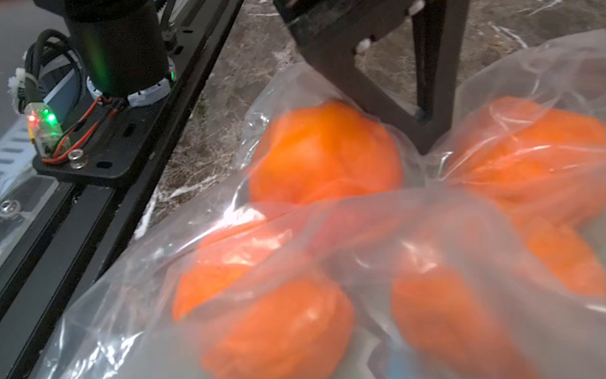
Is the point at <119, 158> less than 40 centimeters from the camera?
yes
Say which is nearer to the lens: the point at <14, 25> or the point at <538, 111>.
the point at <538, 111>
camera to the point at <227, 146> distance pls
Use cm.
24.0 centimeters
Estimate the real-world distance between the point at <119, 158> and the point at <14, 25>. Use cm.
27.7 centimeters
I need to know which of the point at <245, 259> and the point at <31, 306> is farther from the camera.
the point at <31, 306>
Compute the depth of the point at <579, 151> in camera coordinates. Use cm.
16.9 centimeters
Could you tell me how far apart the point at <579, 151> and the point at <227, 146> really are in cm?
19.4 centimeters
